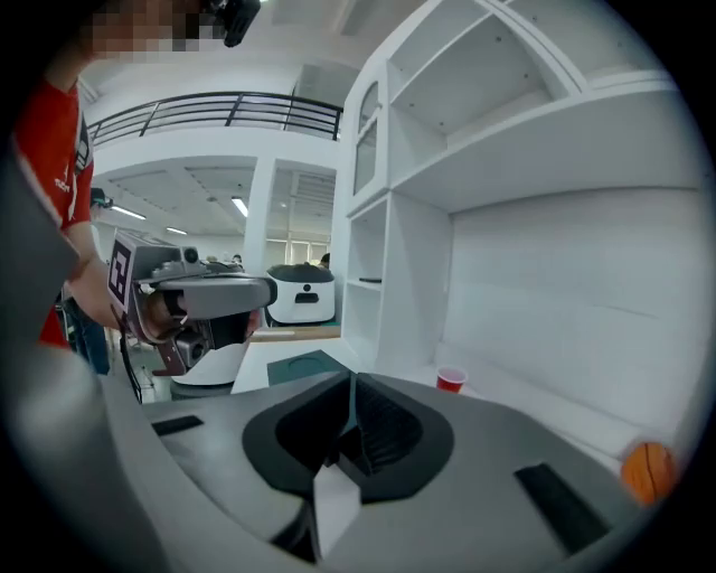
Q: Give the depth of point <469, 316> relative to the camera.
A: roughly 40.8 centimeters
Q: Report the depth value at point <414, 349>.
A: roughly 45.2 centimeters
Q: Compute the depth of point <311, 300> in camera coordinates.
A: roughly 114.3 centimeters
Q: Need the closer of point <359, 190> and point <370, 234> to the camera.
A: point <359, 190>
